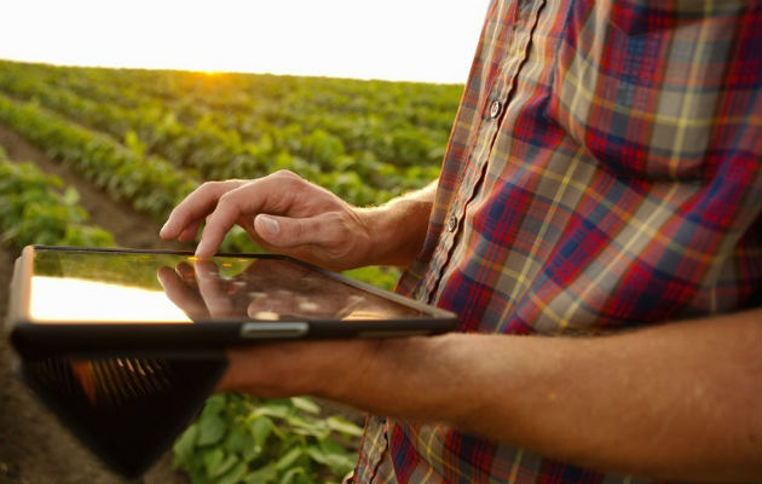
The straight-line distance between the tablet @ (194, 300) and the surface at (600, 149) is 24.8 centimetres.
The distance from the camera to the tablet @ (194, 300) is 58.0 centimetres.
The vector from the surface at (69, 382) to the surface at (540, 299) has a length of 27.3 centimetres.
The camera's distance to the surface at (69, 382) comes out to 56.0 centimetres.
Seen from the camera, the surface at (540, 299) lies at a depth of 64.1 centimetres.
